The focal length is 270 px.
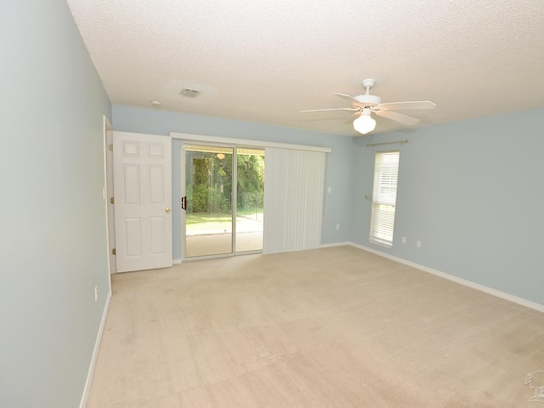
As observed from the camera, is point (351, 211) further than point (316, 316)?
Yes

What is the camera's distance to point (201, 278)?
12.7ft

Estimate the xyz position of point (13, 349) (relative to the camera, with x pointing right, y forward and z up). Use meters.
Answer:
(-0.84, 0.89, -0.48)

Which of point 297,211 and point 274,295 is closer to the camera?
point 274,295

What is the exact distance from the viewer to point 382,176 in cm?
539

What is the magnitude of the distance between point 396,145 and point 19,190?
5.34 metres

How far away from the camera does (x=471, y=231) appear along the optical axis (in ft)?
12.8

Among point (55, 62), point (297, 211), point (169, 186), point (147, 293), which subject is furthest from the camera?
point (297, 211)

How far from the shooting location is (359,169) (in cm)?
589

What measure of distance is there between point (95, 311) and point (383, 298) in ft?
10.3

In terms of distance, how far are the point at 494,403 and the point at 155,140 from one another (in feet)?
15.0

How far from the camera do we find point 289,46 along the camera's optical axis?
2.01m

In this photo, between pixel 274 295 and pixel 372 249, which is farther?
pixel 372 249

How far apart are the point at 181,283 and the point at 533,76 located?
4.39m

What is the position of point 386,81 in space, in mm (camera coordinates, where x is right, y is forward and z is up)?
(1118, 2563, 1193)

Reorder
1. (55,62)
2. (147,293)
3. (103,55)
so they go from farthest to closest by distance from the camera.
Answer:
(147,293)
(103,55)
(55,62)

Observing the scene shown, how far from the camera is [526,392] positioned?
1.93 meters

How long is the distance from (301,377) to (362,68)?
2.58m

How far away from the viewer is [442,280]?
4105mm

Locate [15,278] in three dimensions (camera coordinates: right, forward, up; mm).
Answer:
(-861, 919, -252)

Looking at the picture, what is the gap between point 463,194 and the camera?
13.1 feet

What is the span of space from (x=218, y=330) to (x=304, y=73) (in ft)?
8.49

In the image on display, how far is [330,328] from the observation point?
2.68 meters
